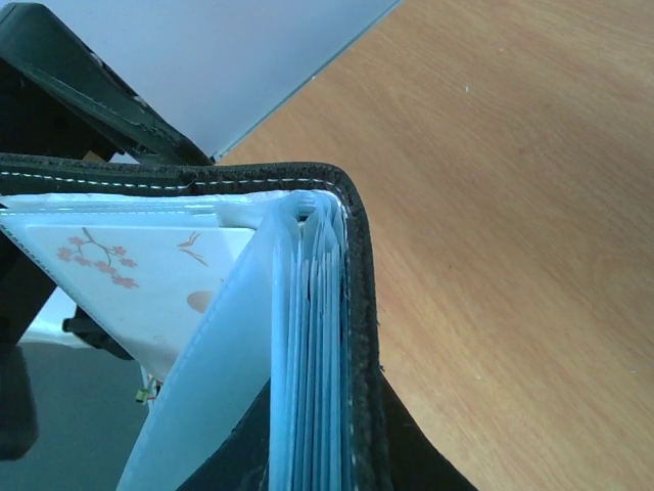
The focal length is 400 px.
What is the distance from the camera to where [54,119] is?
6.16 inches

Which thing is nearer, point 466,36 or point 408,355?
point 408,355

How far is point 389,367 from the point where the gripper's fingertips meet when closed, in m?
0.30

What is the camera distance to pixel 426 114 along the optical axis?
47.1cm

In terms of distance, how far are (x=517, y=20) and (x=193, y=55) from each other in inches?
16.73

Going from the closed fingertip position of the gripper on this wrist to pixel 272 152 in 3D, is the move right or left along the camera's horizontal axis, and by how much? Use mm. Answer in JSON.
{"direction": "left", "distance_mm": 73}

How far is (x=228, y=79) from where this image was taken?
616 mm

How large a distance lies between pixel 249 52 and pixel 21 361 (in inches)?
22.06

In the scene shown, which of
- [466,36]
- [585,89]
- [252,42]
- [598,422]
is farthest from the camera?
[252,42]

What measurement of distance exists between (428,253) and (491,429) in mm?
164

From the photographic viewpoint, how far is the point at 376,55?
549mm

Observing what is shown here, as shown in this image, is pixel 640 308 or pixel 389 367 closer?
pixel 640 308

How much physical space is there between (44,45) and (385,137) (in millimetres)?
399

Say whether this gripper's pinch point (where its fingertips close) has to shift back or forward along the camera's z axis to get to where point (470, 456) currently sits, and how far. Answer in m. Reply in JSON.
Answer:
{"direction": "forward", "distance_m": 0.222}

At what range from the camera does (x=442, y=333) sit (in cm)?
36.5

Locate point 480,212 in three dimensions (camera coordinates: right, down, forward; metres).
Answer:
(0.154, -0.030, 0.394)

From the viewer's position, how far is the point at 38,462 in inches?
20.73

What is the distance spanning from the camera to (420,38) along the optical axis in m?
0.53

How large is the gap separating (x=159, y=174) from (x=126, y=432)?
0.50 meters

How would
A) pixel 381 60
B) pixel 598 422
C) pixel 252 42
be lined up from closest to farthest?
pixel 598 422 → pixel 381 60 → pixel 252 42

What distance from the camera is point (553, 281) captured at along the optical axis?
13.40 inches

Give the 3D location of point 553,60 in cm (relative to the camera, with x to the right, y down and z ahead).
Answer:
(24.5, -19.4, 42.4)

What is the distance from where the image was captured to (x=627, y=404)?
28.7 cm

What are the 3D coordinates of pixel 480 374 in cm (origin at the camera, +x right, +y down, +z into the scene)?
(13.2, 11.2, 33.8)

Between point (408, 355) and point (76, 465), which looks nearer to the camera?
point (408, 355)

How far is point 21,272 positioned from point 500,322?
1.105 ft

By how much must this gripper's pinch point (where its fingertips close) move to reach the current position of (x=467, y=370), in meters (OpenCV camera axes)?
(0.122, 0.076, 0.248)
